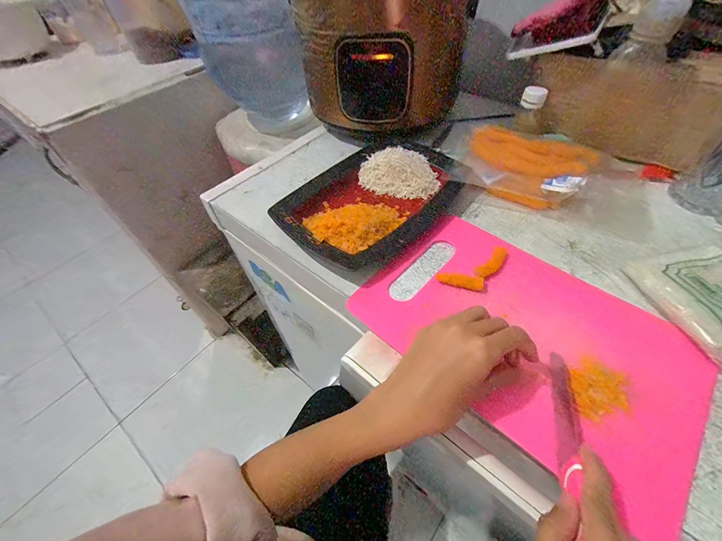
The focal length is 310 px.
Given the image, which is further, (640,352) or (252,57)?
(252,57)

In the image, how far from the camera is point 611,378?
0.270 m

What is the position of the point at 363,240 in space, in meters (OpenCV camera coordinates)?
(0.003, -0.035, 0.357)

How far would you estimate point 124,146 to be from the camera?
520mm

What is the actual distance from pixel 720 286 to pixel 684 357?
0.078 meters

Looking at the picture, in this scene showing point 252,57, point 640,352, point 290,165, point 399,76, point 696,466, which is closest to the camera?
point 696,466

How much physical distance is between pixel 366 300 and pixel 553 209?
0.274 meters

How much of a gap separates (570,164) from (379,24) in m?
0.326

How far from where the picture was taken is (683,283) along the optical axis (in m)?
0.300

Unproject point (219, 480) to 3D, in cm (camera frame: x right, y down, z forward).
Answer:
(-11.7, 17.4, 26.0)

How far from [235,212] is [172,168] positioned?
0.303 metres

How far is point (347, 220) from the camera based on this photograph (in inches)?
14.39

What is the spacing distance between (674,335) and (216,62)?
800 millimetres

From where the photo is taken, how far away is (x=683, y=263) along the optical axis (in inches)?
12.42

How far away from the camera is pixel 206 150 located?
72.0 cm

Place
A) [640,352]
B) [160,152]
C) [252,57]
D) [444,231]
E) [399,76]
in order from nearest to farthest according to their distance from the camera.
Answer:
[640,352], [444,231], [399,76], [160,152], [252,57]

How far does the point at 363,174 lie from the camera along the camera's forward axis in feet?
1.497

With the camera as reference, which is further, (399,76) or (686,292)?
(399,76)

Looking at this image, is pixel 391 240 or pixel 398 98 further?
pixel 398 98

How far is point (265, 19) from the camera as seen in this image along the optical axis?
26.66 inches

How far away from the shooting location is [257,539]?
0.241m

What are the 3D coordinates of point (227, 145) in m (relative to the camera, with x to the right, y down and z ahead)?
(-0.324, -0.303, 0.761)
